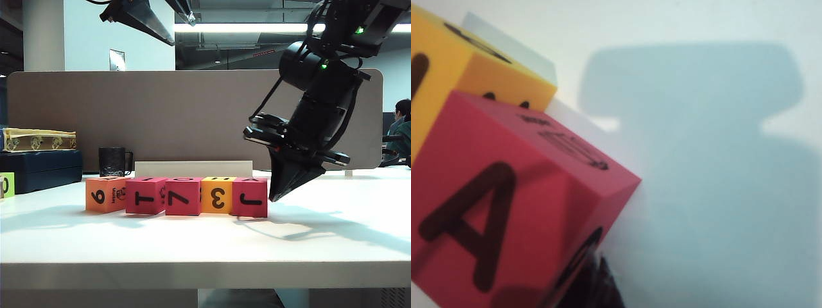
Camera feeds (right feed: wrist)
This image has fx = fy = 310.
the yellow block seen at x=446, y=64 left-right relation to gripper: left
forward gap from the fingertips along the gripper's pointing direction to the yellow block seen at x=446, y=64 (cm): 2
